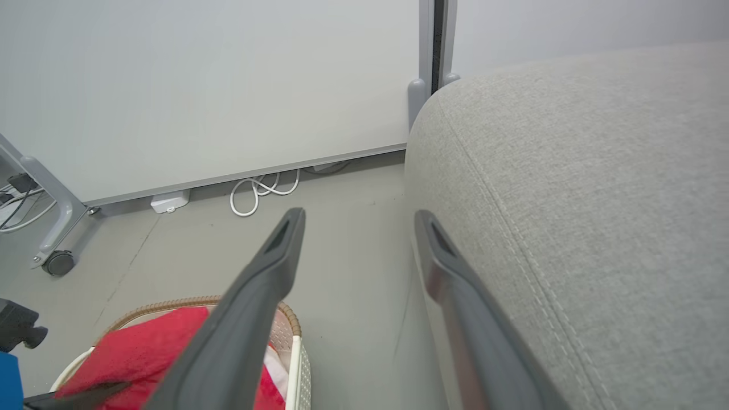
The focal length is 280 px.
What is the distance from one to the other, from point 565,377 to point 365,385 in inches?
14.45

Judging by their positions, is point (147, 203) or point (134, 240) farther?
point (147, 203)

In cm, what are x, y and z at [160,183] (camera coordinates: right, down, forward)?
(-54.0, -5.6, 72.9)

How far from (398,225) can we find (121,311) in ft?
2.058

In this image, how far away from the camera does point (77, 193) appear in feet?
2.348

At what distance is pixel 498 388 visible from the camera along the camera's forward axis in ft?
0.171

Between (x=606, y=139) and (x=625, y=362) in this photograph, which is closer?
(x=625, y=362)

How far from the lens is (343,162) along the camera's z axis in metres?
0.842

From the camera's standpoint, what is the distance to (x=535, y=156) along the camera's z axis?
0.693 feet

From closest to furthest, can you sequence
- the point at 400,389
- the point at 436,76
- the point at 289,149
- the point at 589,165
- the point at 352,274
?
the point at 589,165 → the point at 400,389 → the point at 352,274 → the point at 436,76 → the point at 289,149

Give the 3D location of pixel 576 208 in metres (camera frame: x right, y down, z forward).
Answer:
(0.135, 0.003, 0.171)

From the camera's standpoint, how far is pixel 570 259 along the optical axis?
0.508ft

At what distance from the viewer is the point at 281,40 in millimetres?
536

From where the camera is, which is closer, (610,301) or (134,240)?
(610,301)

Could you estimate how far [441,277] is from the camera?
77 mm

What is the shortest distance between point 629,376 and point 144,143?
857 mm

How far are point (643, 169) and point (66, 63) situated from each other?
87.2 cm

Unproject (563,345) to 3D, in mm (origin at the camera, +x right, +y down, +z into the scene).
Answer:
(103, 73, 137)

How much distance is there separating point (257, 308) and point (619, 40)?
2.935 ft

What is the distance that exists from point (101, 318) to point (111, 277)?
11.1 cm

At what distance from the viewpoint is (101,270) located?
0.655m

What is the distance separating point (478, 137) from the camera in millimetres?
258

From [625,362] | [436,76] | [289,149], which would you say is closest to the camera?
[625,362]
